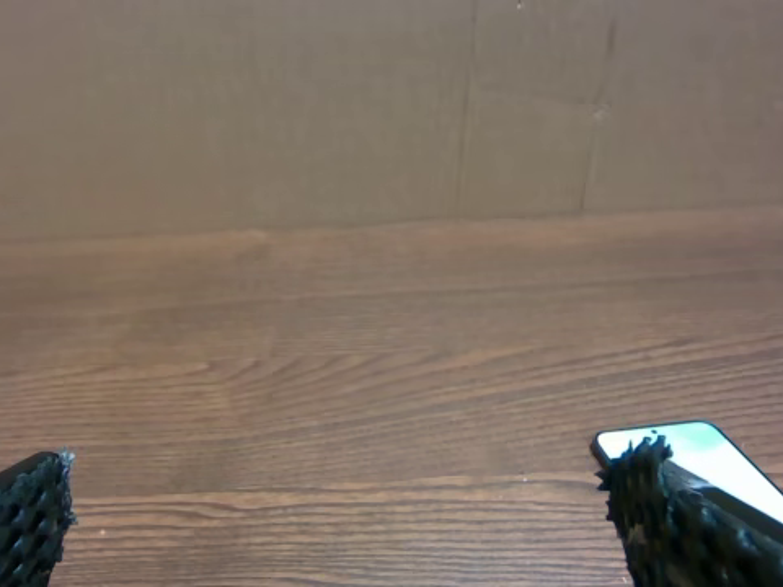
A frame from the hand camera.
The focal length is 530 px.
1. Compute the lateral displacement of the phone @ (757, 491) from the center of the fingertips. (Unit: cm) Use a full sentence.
The TCP must translate sideways to align with the phone @ (757, 491), by 22.3 cm to the right.
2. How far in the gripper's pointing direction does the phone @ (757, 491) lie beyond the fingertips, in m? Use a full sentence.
Along the gripper's pointing direction, the phone @ (757, 491) lies ahead of the fingertips by 0.129 m.
